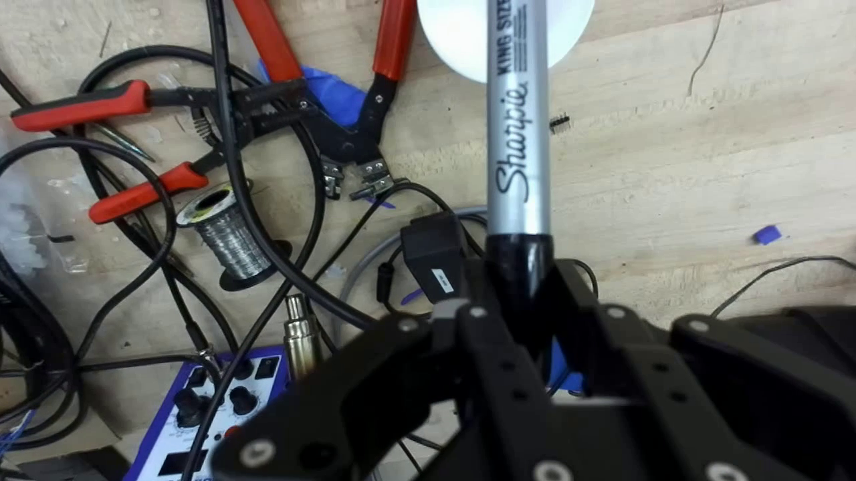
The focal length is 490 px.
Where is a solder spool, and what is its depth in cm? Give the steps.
Position in the image: (209, 214)
Endpoints: (199, 196), (249, 286)
Apparent size = sqrt((249 - 199)**2 + (286 - 196)**2) = 103 px
Physical size ~ 6.7 cm
Distance = focal length * physical size / apparent size = 490 * 6.7 / 103 = 31.9 cm
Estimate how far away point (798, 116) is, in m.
0.32
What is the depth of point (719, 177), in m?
0.34
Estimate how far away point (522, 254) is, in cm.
15.4
